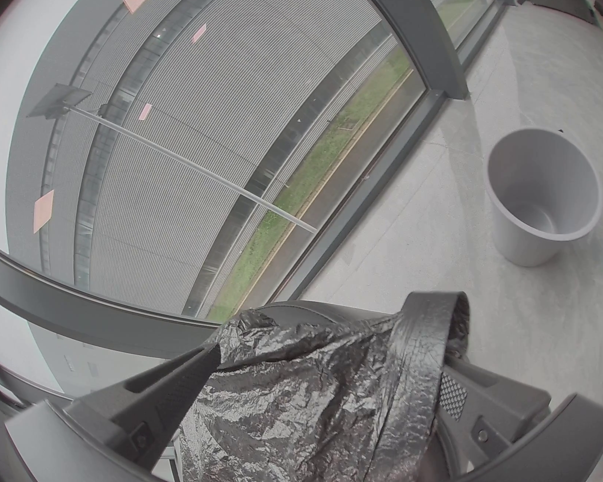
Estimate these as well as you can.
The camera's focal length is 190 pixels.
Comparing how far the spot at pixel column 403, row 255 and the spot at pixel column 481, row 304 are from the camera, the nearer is the spot at pixel column 481, row 304.
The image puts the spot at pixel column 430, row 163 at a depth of 22.0 inches.
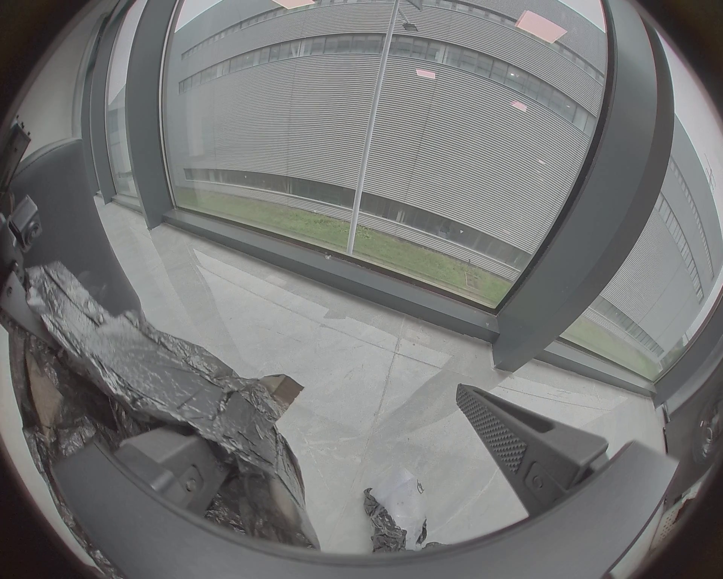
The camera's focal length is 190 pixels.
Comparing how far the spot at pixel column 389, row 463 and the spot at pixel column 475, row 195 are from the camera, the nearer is the spot at pixel column 389, row 463.
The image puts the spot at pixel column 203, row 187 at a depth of 22.6 inches.
